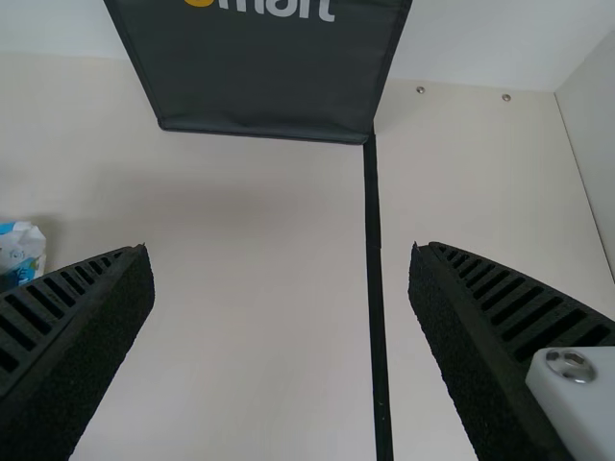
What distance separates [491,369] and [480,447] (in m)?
0.016

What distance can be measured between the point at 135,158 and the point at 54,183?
104mm

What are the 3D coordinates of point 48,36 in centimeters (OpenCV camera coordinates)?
(-38.0, -28.4, 54.6)

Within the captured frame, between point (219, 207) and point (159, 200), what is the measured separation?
0.078 meters

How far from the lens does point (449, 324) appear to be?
3.40 inches

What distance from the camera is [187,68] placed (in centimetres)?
43.1

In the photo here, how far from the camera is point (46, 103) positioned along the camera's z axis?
53.2cm

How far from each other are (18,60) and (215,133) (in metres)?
0.331

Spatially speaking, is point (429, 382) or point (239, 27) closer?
point (239, 27)

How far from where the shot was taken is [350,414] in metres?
0.394

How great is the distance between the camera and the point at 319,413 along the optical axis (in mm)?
393

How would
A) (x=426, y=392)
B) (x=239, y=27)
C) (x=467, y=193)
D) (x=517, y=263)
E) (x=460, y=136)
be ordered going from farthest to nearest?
(x=460, y=136) → (x=467, y=193) → (x=517, y=263) → (x=426, y=392) → (x=239, y=27)

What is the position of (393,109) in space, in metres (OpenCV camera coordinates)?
(0.130, -0.183, 0.575)

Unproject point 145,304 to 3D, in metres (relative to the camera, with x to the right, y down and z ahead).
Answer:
(-0.048, 0.022, 0.111)

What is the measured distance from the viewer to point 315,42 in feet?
1.304

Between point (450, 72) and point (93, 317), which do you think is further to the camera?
point (450, 72)

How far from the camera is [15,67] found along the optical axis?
1.822ft

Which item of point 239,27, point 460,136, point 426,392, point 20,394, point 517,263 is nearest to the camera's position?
point 20,394

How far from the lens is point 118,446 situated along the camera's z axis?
14.40 inches

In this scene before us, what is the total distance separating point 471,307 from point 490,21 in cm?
57.1

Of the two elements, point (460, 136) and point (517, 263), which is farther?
point (460, 136)

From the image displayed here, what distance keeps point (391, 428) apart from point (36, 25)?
0.702 m

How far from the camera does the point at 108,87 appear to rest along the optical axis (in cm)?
55.2
